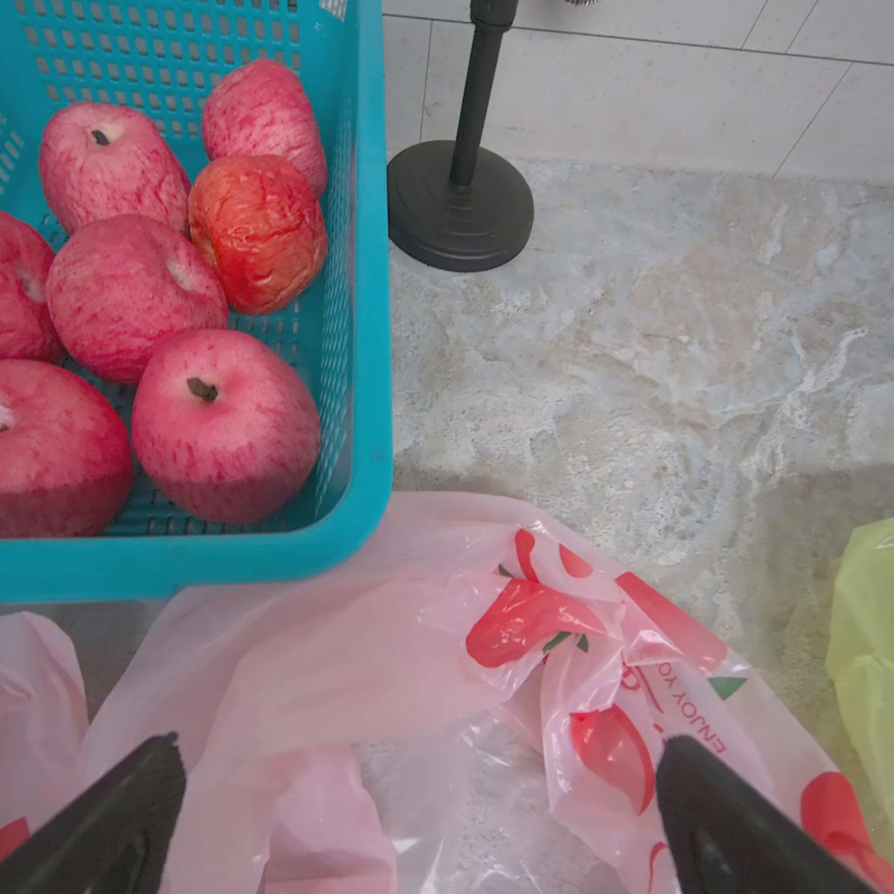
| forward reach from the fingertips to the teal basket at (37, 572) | 1.8 in |
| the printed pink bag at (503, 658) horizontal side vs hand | right |
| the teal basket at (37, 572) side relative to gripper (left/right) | left |
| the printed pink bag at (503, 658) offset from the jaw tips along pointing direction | 3.0 in |
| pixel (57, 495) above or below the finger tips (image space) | above |
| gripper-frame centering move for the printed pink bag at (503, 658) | right by 1.2 in / down by 2.3 in |
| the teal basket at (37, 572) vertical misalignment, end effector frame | up by 0.1 in |
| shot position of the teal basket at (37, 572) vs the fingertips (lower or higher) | higher |
